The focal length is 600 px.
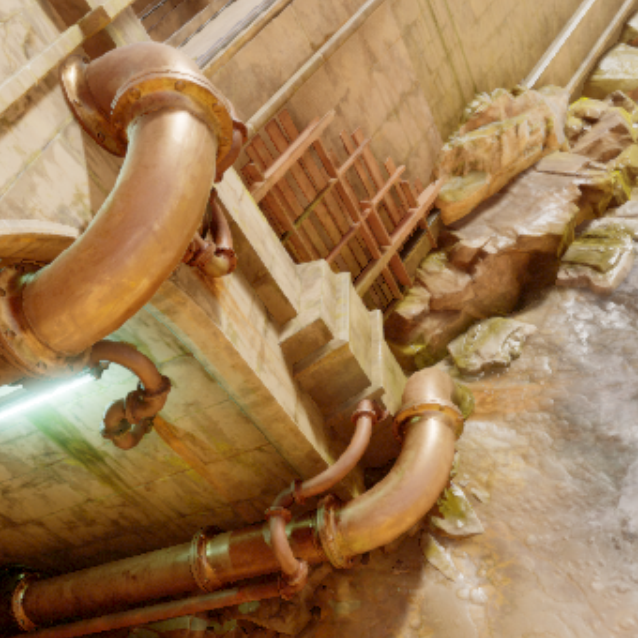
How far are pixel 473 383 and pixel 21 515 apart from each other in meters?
5.74

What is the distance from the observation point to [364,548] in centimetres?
553

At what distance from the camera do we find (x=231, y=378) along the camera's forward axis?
504 cm

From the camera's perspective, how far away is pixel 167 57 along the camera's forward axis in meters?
3.86

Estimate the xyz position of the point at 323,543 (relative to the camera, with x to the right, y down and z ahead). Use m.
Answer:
(0.04, 2.13, 5.45)

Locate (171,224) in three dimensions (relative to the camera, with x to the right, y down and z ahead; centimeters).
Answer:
(-82, -50, 335)

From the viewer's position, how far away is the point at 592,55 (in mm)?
11586

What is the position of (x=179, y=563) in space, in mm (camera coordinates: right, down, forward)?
(-1513, 2653, 6135)

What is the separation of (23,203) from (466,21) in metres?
7.89

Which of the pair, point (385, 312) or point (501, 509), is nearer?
point (501, 509)

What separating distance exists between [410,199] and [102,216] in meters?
5.75

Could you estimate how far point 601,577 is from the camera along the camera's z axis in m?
5.50

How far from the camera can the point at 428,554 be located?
610cm

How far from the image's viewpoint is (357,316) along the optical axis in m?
6.65

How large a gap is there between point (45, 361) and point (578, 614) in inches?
197

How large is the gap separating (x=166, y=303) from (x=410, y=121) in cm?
528

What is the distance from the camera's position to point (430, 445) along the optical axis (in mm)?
5769

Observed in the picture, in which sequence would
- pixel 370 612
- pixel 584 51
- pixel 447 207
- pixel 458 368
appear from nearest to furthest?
pixel 370 612, pixel 458 368, pixel 447 207, pixel 584 51

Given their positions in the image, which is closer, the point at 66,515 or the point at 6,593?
the point at 66,515

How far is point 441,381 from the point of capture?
660 centimetres

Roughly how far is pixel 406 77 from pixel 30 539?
761 cm

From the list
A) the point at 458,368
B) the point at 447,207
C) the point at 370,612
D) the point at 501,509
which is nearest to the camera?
the point at 370,612

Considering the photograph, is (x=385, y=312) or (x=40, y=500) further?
(x=385, y=312)
